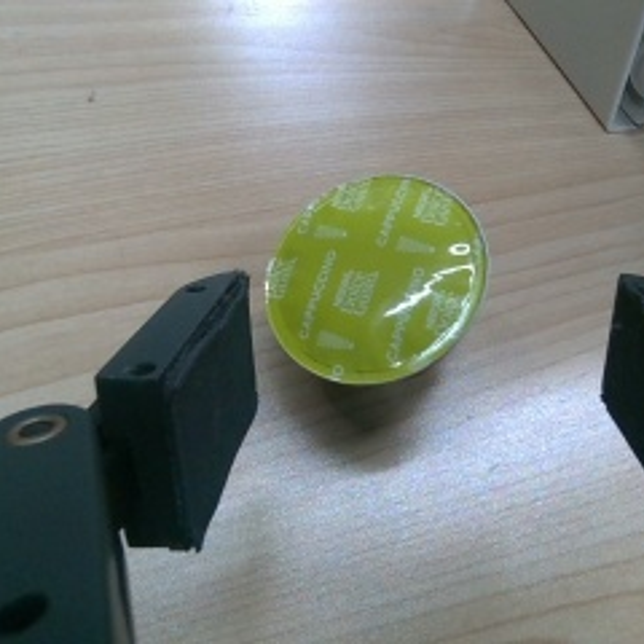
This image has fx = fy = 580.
What would you say the width of the round capsule at (379, 277) is? In meters, please.

0.049 metres.

Depth to the round capsule at (379, 277), please. In meters, please.

0.127 metres.

